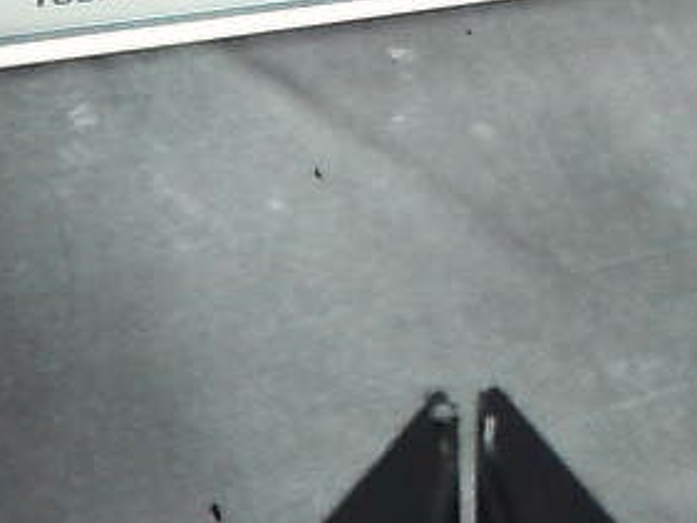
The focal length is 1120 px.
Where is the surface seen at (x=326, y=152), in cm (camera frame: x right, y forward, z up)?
(-0.8, 40.3, 3.9)

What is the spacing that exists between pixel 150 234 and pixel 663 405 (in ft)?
0.607

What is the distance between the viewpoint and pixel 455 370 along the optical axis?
0.377 m

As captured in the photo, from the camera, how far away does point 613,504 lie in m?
0.371

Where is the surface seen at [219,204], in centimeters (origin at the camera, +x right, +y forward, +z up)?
(-4.3, 38.2, 1.9)

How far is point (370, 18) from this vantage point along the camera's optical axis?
43.7 centimetres

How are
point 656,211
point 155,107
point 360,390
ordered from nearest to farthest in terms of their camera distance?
point 360,390 < point 155,107 < point 656,211

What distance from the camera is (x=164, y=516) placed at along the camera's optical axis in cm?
33.3

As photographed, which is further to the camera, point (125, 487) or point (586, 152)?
point (586, 152)

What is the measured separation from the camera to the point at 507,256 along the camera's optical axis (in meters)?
0.403

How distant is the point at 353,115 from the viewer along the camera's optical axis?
41.3cm

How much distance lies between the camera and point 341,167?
40.2 centimetres

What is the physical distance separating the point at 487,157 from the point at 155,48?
0.417 feet

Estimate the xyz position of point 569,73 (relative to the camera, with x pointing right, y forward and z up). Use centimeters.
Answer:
(9.0, 45.2, 7.7)

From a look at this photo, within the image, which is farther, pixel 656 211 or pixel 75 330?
pixel 656 211

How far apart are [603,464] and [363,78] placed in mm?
165

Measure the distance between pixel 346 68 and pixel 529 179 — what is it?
0.081 meters

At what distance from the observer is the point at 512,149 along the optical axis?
426mm

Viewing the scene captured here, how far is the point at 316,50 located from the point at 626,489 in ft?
0.633

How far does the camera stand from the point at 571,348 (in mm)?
393

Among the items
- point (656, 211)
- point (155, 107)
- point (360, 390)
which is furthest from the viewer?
point (656, 211)

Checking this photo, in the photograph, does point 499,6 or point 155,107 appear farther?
point 499,6

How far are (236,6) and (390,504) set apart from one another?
0.298m
